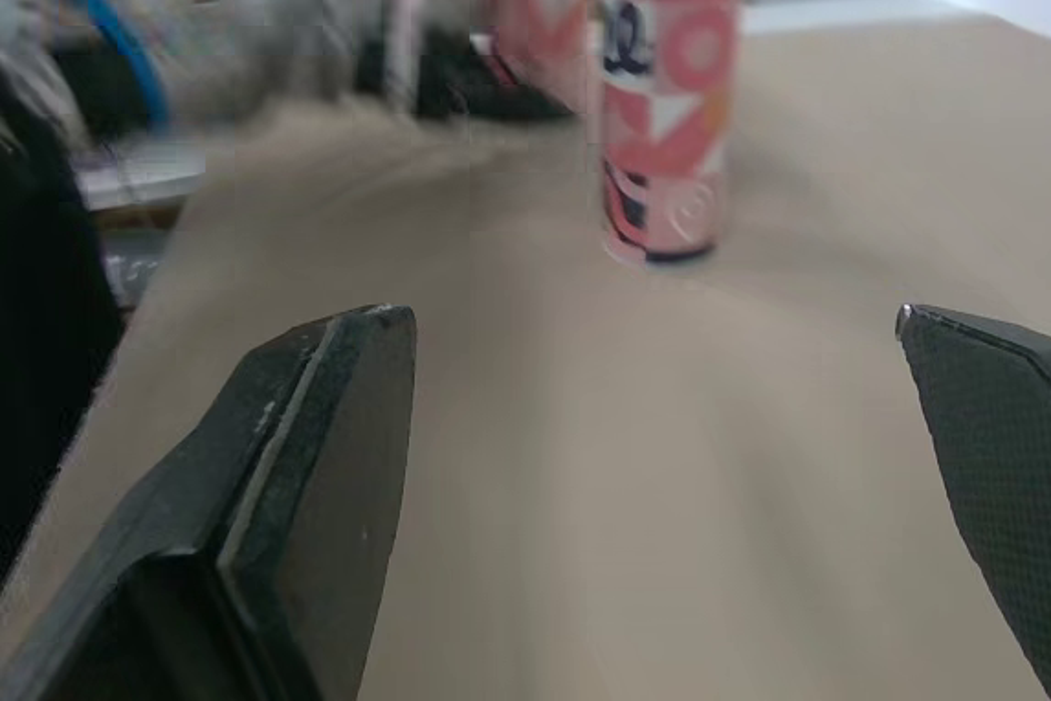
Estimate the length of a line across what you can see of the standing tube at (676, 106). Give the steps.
Physical span ≈ 6.3 cm
Edges: (601, 105), (729, 108)
Apparent span = √((729 − 601)² + (108 − 105)²) = 128 px
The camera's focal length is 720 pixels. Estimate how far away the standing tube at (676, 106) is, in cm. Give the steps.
Depth = focal length × physical span / apparent span = 720 × 6.3 / 128 = 35.4 cm
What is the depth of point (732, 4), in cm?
33.8
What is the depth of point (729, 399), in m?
0.295
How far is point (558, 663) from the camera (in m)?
0.205
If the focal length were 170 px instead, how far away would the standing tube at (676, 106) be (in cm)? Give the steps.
Depth = focal length × physical span / apparent span = 170 × 6.3 / 128 = 8.4 cm
